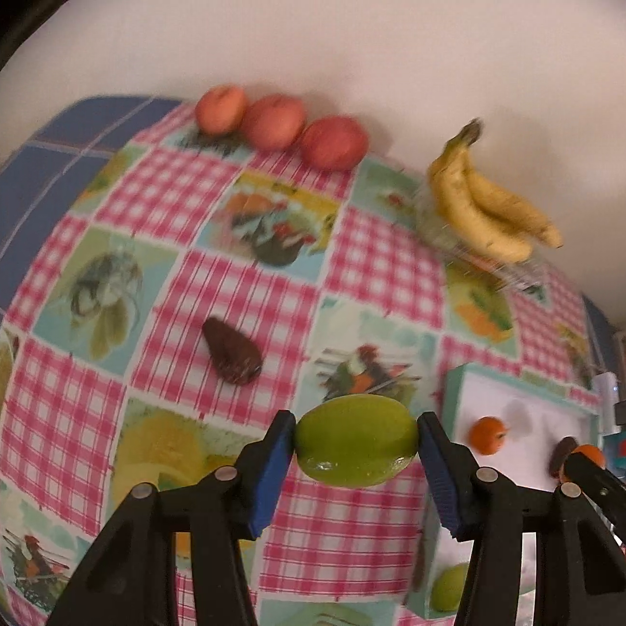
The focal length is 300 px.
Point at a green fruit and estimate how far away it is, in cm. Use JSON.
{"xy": [357, 440], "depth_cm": 9.7}
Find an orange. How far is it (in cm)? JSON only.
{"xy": [488, 433], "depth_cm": 23.1}
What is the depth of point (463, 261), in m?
0.331
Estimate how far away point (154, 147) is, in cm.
23.3
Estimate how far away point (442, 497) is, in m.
0.076
